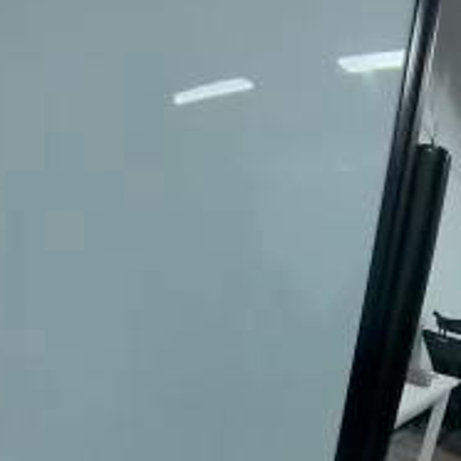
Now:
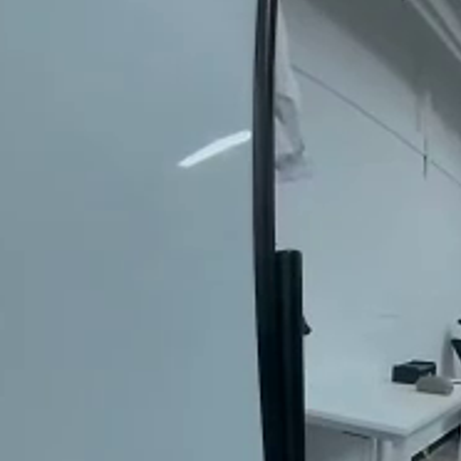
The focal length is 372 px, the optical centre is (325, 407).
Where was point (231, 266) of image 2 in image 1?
[369, 132]
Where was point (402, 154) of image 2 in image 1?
hidden
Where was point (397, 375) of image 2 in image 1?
hidden
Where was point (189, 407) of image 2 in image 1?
[256, 385]
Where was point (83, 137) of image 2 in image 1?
out of view
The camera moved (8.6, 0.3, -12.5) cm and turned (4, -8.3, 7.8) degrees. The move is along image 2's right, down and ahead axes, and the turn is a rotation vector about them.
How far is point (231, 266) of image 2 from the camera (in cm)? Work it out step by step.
In image 1: (369, 132)
Lens distortion: too large to triangulate
Depth by eye ≈ 24.9 cm
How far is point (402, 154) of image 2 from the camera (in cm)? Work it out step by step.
In image 1: hidden, so can't triangulate
Depth by eye ≈ 197.0 cm
